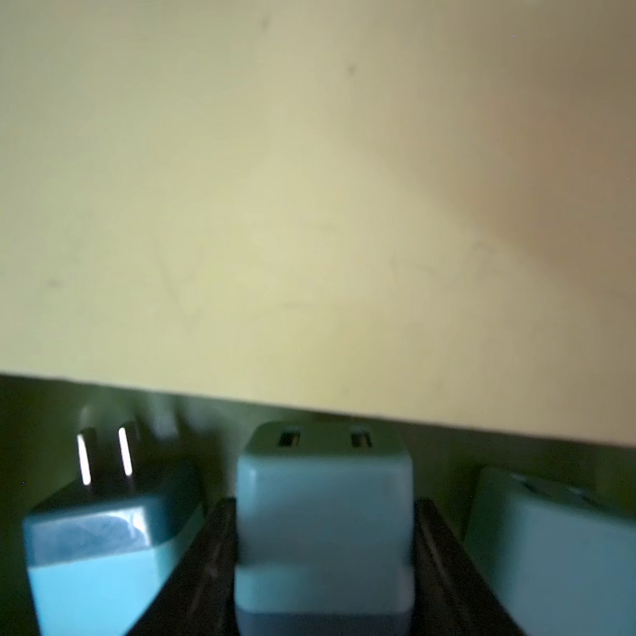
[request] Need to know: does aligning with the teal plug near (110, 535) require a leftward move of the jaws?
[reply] yep
